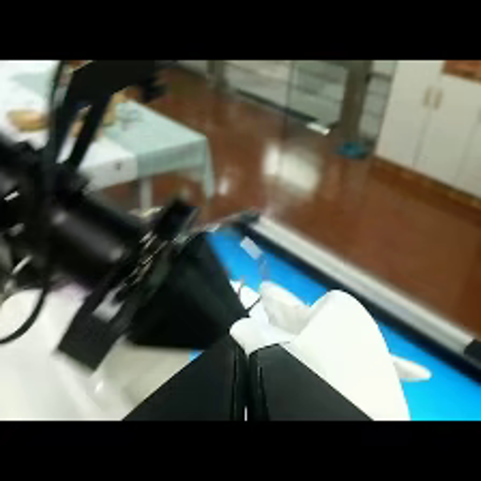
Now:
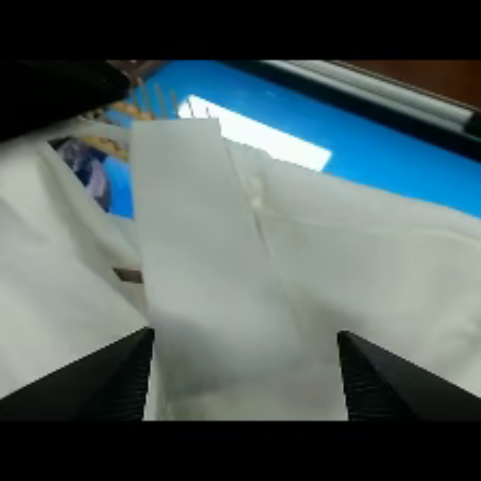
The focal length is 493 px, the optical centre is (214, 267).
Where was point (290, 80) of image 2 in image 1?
[310, 268]
